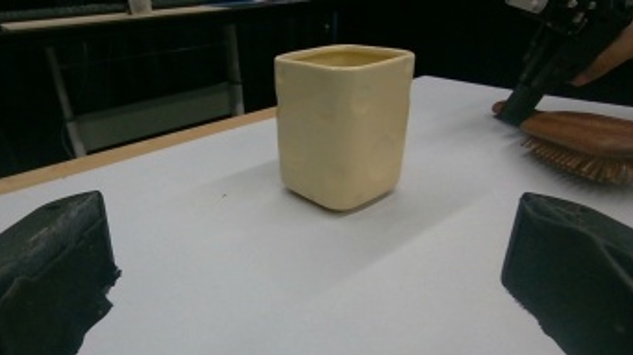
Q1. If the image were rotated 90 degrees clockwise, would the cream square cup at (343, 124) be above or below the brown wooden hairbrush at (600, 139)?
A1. above

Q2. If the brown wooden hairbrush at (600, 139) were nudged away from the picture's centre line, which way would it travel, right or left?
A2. right

